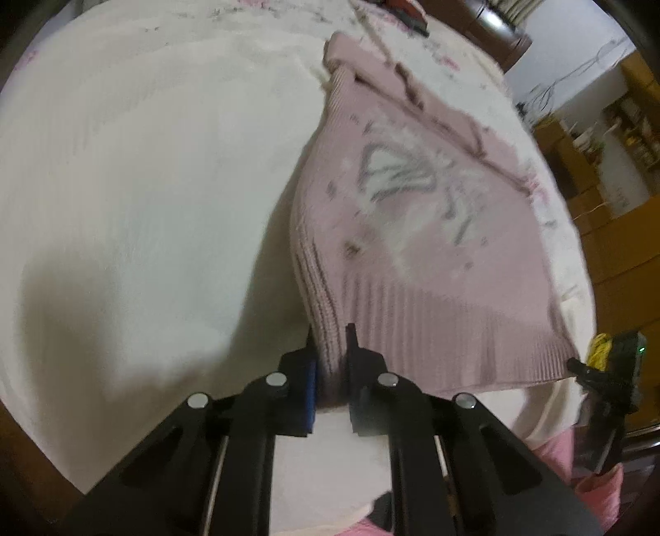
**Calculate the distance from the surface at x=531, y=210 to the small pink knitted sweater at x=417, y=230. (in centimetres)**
Roughly 39 cm

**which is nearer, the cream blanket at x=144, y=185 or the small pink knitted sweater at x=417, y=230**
The cream blanket

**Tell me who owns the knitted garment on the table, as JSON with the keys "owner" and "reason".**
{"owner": null, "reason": "The photo doesn't show who owns the garment, so I can't tell."}

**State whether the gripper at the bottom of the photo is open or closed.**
Slightly open.

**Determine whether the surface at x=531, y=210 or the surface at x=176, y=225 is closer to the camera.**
The surface at x=176, y=225

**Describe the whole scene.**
A pink knitted garment with a ribbed hem and a pale printed design lies on a cream, floral-patterned cloth covering a rounded surface. The black jaws of a gripper reach in from the bottom, at the garment's near edge. Another black device is at the right, with brown box-like shapes and loose wires in the background.

